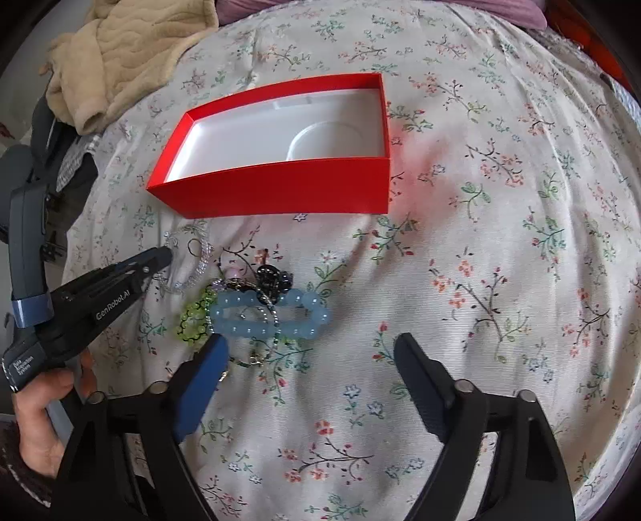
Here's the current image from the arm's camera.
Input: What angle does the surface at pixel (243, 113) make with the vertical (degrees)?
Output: 60
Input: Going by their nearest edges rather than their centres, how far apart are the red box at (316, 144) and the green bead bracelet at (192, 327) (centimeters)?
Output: 5.8
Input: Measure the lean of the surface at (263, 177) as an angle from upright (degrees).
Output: 1
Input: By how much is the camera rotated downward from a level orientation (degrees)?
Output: 67
